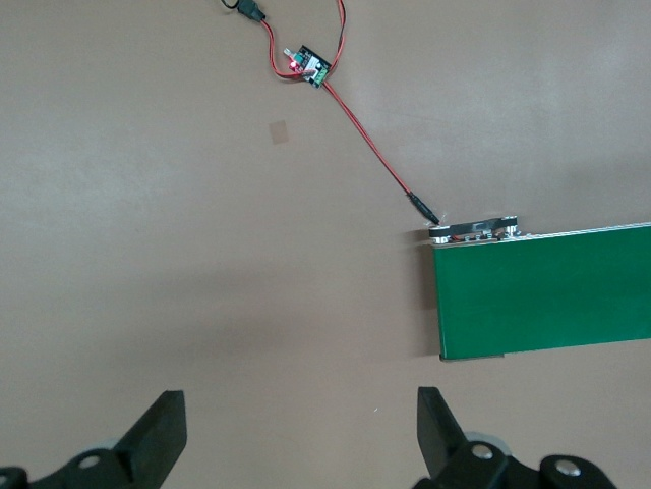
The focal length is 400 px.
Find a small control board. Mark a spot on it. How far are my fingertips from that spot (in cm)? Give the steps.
Where the fingertips would meet: at (303, 398), depth ≈ 16.4 cm
Small control board: at (306, 63), depth ≈ 52.7 cm
Ahead = object depth − fingertip depth = 52.7 − 16.4 = 36.3 cm
Right of the fingertips ≈ -1.9 cm
Down from the fingertips ≈ -31.1 cm
Straight-line distance = √(ahead² + right² + down²) = √(36.3² + (-1.9)² + (-31.1)²) = 47.8 cm
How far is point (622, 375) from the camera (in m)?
0.583
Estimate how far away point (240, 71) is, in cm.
54.2
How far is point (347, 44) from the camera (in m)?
0.532
